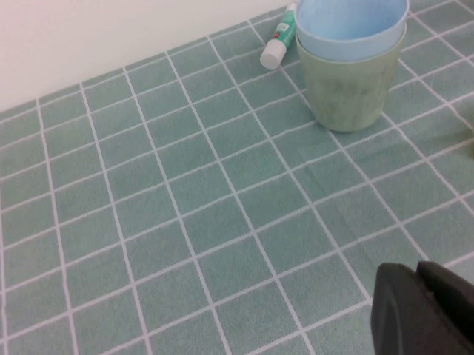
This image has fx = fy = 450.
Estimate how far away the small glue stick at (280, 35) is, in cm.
45.0
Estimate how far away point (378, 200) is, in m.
0.34
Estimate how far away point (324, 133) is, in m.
0.39
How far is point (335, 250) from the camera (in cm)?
31.9
